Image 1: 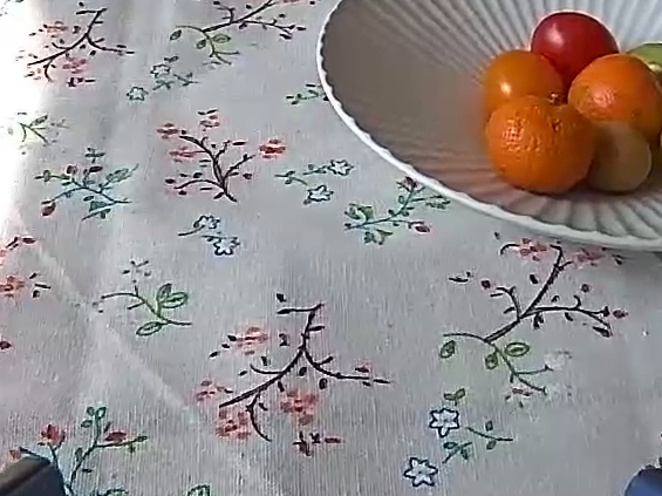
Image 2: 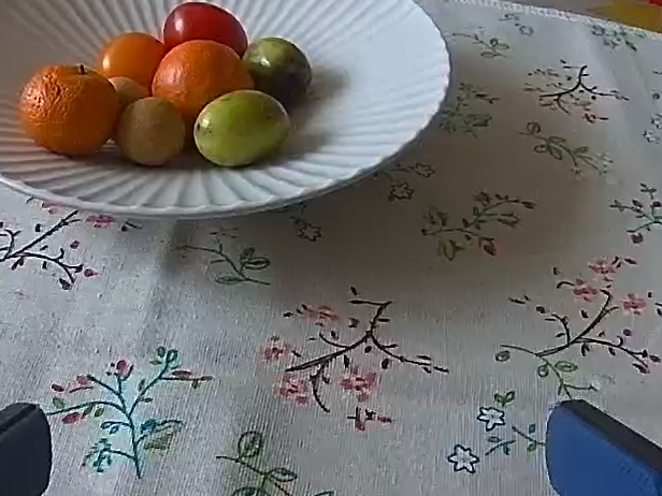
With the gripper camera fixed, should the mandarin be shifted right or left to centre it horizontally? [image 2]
Right
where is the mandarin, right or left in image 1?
Right
